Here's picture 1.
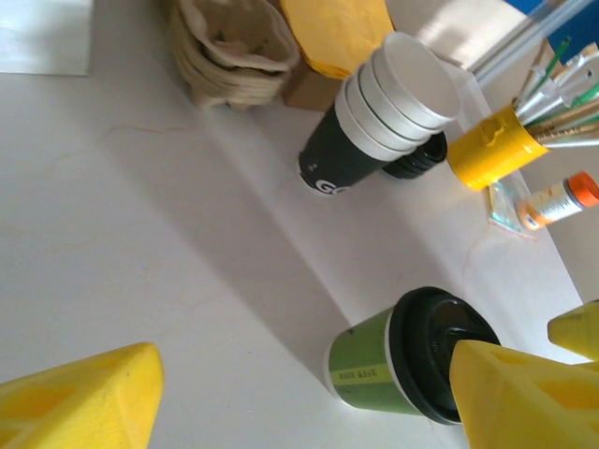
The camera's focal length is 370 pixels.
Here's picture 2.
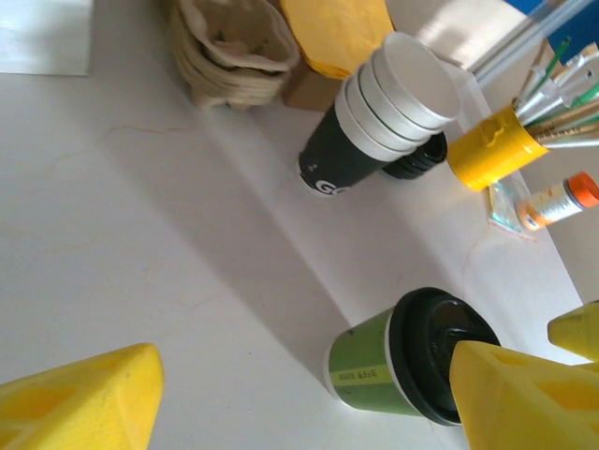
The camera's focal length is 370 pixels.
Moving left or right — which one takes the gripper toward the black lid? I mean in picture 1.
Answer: Right
